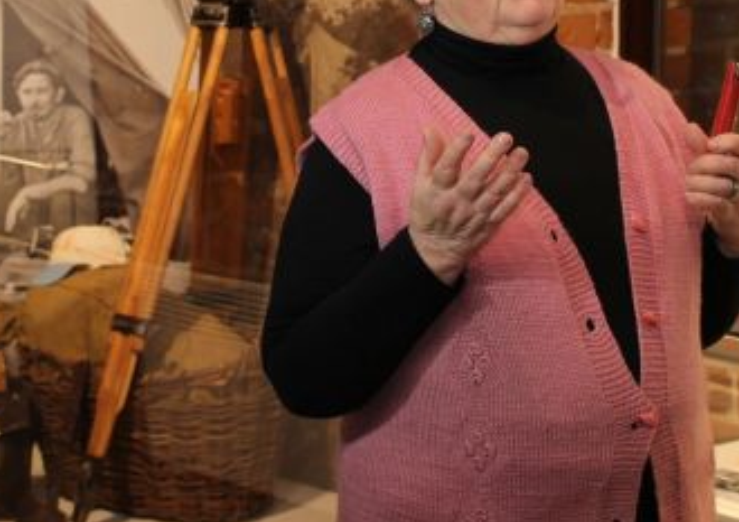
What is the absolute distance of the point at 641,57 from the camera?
3843 mm

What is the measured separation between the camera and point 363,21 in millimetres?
3457

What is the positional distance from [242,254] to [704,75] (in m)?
0.93

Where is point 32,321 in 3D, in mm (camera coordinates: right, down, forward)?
(-511, 91, 3220)

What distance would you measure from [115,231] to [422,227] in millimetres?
1277

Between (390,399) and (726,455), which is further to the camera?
(726,455)

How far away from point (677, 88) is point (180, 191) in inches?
39.6

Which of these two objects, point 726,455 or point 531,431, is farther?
point 726,455

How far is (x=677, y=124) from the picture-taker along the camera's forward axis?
2.37 metres

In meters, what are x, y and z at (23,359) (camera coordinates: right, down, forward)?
(-0.52, 0.15, 3.22)

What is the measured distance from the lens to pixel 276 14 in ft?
11.0

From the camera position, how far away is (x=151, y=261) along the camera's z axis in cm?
333

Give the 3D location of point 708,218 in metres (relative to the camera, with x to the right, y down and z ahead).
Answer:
(0.38, -0.05, 2.30)

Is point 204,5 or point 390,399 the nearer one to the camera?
point 390,399

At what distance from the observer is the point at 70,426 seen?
3.30 metres

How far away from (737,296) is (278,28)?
1.21 metres

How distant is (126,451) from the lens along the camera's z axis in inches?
132

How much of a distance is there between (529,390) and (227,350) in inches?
53.2

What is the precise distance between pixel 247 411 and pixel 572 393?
1388mm

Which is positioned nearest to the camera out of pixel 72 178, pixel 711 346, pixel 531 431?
pixel 531 431

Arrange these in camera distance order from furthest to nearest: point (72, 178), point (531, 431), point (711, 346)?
1. point (72, 178)
2. point (711, 346)
3. point (531, 431)

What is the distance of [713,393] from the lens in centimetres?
284

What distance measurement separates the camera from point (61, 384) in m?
3.28
